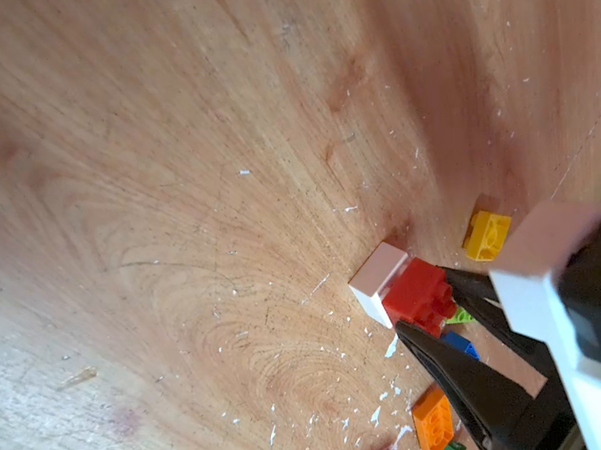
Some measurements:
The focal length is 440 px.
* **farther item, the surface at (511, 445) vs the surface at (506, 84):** The surface at (506, 84).
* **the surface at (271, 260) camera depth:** 0.206 m.
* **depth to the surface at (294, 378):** 0.238 m.
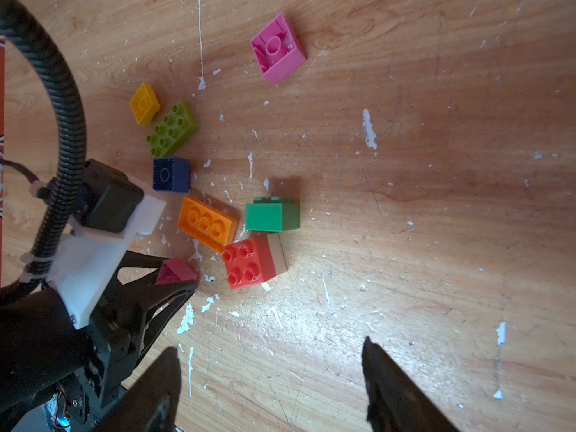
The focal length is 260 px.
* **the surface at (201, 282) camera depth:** 0.266 m.
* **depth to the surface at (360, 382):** 0.198 m.
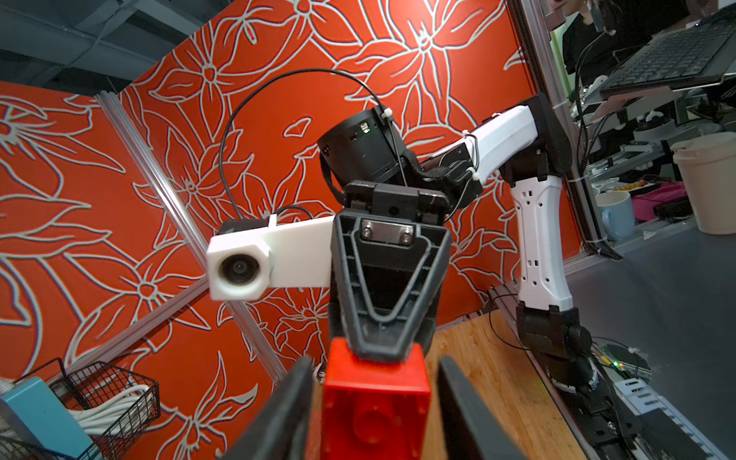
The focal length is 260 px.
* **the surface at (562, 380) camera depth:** 0.413 m.
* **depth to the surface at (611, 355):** 0.435 m.
